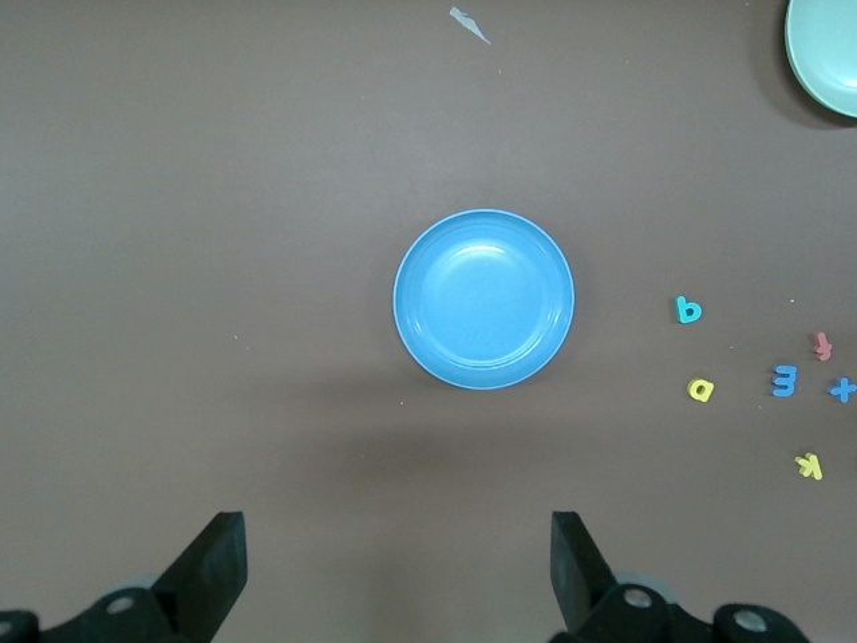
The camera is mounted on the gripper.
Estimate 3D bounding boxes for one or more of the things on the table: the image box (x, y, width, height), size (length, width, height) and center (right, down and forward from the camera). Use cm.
1. blue plate: [394, 209, 180, 181]; [19.2, 19.1, 2.0]; [6.1, -2.3, 57.8] cm

